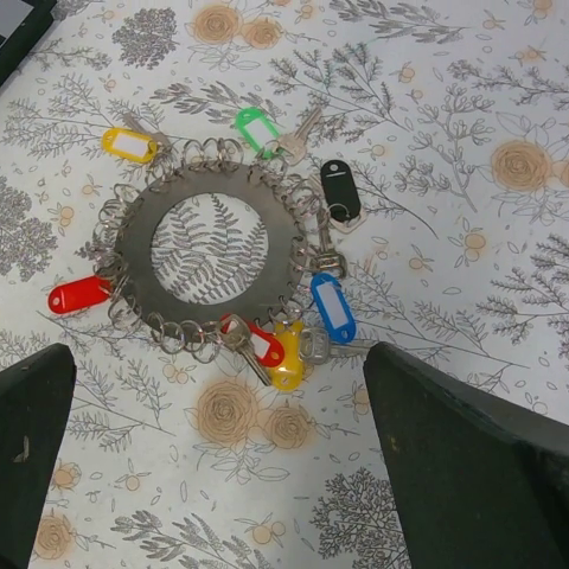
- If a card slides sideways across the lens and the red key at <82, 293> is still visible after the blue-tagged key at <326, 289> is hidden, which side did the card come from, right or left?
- right
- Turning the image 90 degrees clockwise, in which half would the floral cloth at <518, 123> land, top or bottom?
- bottom
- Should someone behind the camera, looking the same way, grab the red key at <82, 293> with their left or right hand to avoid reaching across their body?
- left
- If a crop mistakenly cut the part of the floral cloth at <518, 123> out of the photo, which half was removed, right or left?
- right
